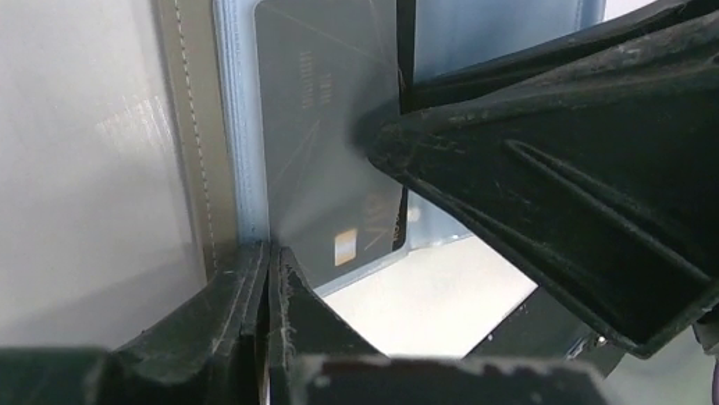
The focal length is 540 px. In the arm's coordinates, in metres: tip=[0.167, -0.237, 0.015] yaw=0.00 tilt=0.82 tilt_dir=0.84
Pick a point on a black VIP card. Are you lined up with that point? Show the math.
Black VIP card: at (330, 64)
Where the gripper would land if it went straight down: (258, 242)
Error right in the image ~ 0.022 m
Error up in the image ~ 0.049 m
Image right, in the arm's axes = (cos(yaw), sin(yaw)) = (cos(0.00), sin(0.00)) = (1.000, 0.000)
Image up, in the arm's axes = (-sin(yaw), cos(yaw)) = (0.000, 1.000)
Move = error right * image right + error up * image up = 0.022 * (1.000, 0.000) + 0.049 * (0.000, 1.000) = (0.022, 0.049) m
Target = tip + move = (0.167, -0.237) + (0.022, 0.049) = (0.189, -0.188) m
Length of the move = sqrt(0.022**2 + 0.049**2) = 0.054 m
Lined up (within 0.02 m)? 0.054 >= 0.02, so no
